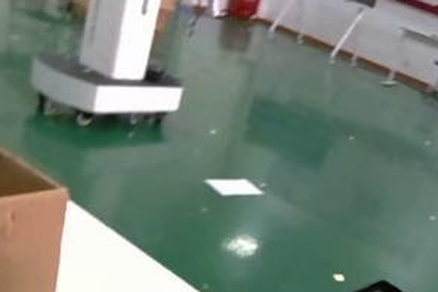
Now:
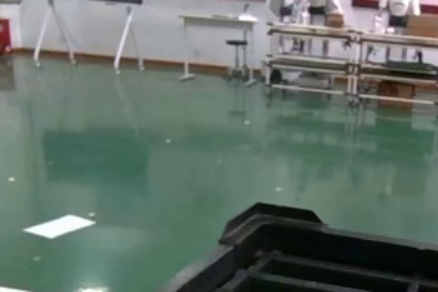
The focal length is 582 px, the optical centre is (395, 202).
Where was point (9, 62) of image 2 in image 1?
[250, 28]
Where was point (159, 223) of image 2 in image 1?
[315, 212]
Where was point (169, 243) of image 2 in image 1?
[317, 235]
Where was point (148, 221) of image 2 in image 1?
[307, 207]
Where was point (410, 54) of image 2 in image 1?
out of view
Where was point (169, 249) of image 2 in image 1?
[315, 240]
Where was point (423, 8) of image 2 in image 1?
out of view
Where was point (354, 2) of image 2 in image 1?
out of view
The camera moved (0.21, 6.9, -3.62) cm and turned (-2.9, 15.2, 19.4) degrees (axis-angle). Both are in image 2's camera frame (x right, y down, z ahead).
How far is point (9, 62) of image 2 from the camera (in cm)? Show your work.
In image 1: (250, 28)
Lens distortion: too large to triangulate
Depth: about 651.3 cm
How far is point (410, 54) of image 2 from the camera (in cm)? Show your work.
In image 1: out of view, so can't triangulate
Depth: about 608.4 cm
